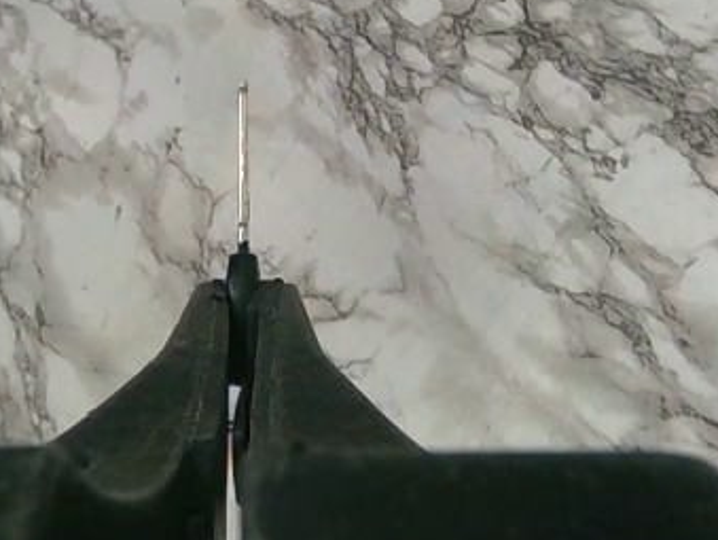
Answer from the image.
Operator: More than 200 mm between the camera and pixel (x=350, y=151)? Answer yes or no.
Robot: yes
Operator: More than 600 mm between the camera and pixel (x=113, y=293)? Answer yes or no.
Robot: no
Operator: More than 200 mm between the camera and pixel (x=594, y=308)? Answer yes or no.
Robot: yes
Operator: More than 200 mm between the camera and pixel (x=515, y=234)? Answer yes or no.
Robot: yes
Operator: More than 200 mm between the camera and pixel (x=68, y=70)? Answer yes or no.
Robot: yes
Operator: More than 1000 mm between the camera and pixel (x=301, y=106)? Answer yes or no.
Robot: no
